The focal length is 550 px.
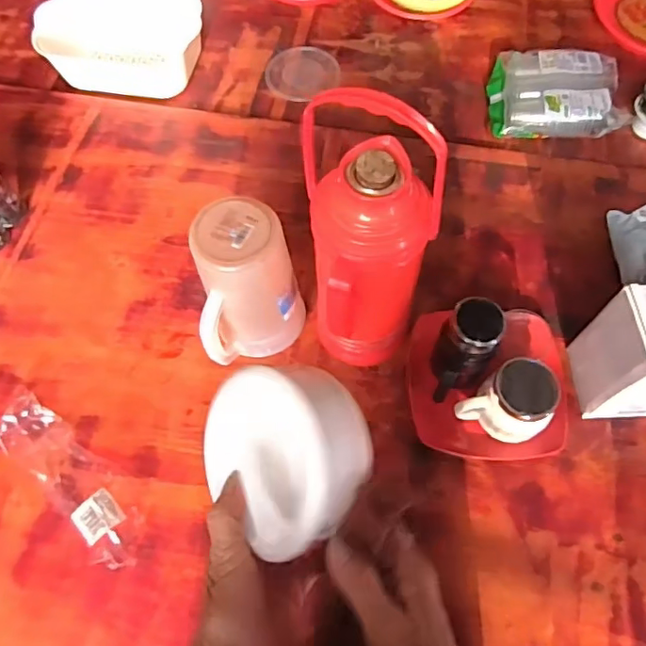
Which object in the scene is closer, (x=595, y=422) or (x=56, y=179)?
(x=595, y=422)

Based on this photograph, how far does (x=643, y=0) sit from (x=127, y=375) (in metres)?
1.237

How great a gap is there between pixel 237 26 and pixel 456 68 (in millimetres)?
474

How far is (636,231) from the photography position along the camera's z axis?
85.3 centimetres

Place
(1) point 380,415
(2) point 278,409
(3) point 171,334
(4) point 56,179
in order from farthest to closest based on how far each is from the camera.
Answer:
(4) point 56,179 → (3) point 171,334 → (1) point 380,415 → (2) point 278,409

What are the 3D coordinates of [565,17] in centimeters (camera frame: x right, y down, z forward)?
(51.0, -64.2, 109.2)

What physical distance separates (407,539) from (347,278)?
28.0 cm

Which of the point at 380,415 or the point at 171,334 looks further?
the point at 171,334

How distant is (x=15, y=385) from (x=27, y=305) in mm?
130

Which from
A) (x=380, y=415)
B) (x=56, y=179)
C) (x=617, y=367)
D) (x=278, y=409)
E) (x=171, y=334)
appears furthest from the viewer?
(x=56, y=179)

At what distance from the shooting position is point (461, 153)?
0.943 m

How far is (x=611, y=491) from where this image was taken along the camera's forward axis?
0.712 metres

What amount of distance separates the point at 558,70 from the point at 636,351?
612 mm

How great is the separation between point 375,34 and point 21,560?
3.562 feet

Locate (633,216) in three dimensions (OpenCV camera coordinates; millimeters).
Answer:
(511, -176, 875)

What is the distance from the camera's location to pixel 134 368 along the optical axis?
817 mm

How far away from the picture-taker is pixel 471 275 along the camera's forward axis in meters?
0.833

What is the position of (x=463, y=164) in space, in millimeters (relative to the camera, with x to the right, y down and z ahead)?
(243, -273, 920)

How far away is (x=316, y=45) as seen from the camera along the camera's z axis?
43.12 inches

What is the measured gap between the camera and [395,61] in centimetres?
107.3

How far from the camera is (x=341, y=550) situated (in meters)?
0.341

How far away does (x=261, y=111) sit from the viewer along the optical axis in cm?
101.9
